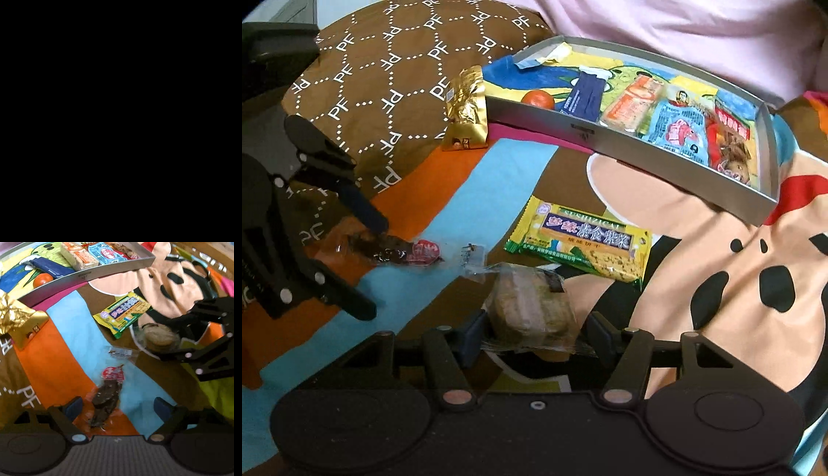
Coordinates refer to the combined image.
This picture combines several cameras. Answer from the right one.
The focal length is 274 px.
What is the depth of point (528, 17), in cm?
34.2
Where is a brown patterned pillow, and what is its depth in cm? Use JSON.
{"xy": [381, 84], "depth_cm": 27.6}
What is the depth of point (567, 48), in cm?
36.9
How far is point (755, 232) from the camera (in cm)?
19.3
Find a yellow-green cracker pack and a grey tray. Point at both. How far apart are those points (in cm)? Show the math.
Yellow-green cracker pack: at (581, 240), depth: about 21.0 cm
Grey tray: at (608, 138), depth: about 21.7 cm
Gap in the image plane: about 9.3 cm
Depth gap = 21.7 - 21.0 = 0.7 cm
Total distance = sqrt(gap in the image plane^2 + depth gap^2) = sqrt(9.3^2 + 0.7^2) = 9.3 cm
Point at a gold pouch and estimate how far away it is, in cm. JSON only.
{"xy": [466, 109], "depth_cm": 25.5}
